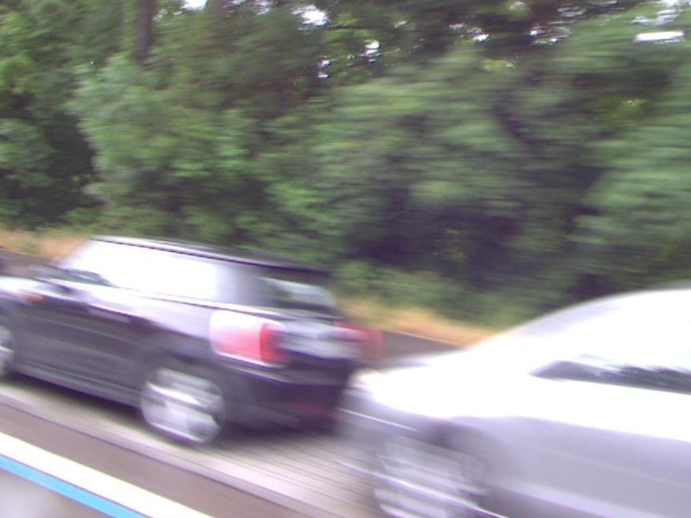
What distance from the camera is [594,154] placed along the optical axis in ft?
40.7

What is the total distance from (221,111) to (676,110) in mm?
10520

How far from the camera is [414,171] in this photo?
36.7 ft

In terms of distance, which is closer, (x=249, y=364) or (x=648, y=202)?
(x=249, y=364)

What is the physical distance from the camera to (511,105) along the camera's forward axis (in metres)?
12.5

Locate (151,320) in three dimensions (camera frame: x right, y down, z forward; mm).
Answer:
(-1389, 437, 6083)

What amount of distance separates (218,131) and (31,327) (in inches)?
411

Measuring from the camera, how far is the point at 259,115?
1801 cm

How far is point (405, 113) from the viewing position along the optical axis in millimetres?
10966

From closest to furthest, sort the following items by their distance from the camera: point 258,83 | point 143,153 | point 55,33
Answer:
point 143,153, point 258,83, point 55,33

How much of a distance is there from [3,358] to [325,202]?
8.36 meters

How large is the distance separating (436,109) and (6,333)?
6.87 metres

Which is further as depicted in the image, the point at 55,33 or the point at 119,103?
the point at 55,33

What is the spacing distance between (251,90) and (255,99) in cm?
79

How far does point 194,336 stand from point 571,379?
294 centimetres

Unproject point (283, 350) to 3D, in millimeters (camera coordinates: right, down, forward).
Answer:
(-432, 646, 5924)

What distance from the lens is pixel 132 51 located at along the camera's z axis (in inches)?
754

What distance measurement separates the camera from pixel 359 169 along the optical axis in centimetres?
1346

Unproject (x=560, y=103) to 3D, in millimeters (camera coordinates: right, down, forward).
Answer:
(3064, -2138, 10987)

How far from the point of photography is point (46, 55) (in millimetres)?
22817

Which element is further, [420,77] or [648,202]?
[420,77]

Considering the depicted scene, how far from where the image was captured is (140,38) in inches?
754

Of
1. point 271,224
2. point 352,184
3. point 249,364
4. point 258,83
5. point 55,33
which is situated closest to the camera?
point 249,364
